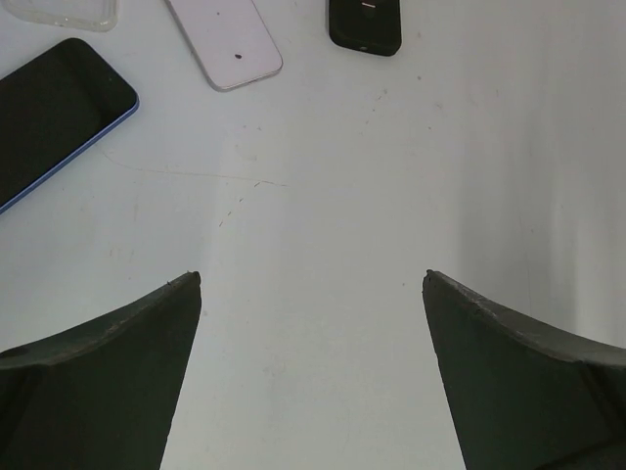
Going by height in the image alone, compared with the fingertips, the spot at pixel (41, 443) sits lower.
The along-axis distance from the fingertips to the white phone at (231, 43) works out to 259 mm.
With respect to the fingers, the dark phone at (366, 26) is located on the right.
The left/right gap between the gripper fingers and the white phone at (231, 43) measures 68 mm left.
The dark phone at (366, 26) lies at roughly 374 mm from the camera.
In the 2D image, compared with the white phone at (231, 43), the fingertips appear lower.
